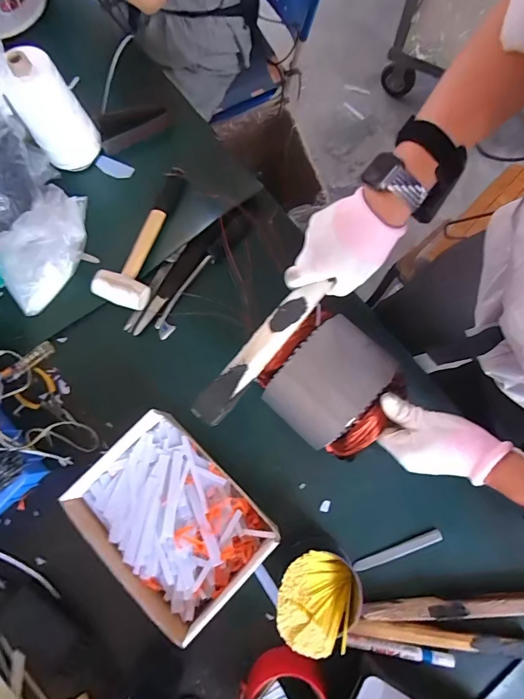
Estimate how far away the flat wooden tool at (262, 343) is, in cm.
46.7
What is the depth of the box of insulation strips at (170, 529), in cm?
54.4
